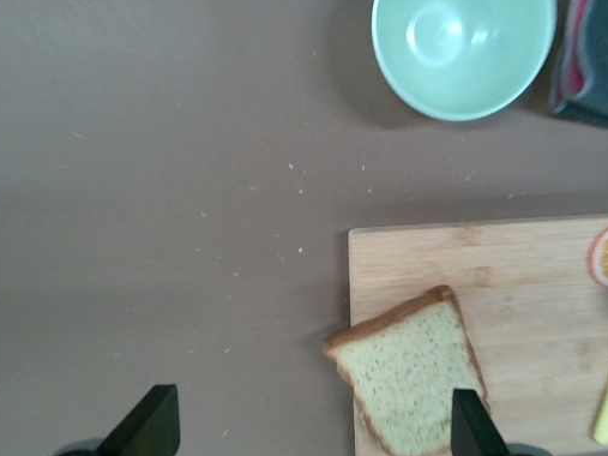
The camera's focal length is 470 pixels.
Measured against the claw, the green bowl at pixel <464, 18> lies right.
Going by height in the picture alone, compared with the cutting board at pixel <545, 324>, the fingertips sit lower.
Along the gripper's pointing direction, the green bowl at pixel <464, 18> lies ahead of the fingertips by 19.1 cm.
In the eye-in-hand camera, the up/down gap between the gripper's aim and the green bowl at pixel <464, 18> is 19.1 cm up.
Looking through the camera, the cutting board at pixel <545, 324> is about 40.6 cm away.
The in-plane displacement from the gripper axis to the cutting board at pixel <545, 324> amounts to 18.5 cm to the right and 5.1 cm down.
